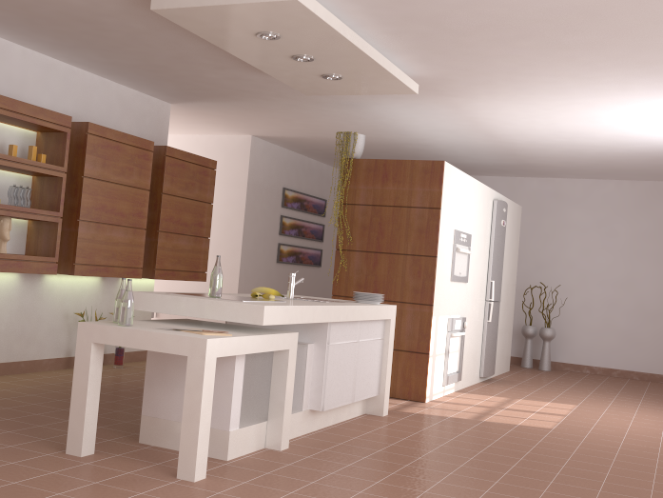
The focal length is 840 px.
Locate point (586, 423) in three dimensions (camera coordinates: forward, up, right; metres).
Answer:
(6.74, -1.35, 1.98)

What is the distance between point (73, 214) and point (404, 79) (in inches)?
107

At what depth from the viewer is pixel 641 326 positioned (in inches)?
427

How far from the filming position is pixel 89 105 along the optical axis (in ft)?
23.0

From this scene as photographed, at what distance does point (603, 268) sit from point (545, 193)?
47.8 inches

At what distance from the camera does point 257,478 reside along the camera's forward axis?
3970 millimetres

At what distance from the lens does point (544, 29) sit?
495 centimetres

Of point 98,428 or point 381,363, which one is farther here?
point 381,363

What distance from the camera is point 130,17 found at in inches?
208

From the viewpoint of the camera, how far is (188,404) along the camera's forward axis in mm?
3819

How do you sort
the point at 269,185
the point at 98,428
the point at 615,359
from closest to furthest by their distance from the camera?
the point at 98,428 → the point at 269,185 → the point at 615,359

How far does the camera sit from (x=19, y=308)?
6397 mm

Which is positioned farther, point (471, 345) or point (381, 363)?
point (471, 345)

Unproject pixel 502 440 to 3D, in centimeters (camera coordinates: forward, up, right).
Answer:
(562, -125, 112)

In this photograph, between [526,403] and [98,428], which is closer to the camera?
[98,428]

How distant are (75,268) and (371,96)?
2.81 m

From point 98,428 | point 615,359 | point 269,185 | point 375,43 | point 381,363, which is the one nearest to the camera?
point 98,428

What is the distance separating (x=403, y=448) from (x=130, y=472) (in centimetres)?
181

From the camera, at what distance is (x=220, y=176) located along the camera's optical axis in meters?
9.82

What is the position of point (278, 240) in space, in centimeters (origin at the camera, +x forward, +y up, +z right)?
(1053, 11, -67)

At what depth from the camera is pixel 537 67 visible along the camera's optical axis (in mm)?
5783

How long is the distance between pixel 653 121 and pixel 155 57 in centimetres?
417

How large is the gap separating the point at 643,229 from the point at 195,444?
8514 mm
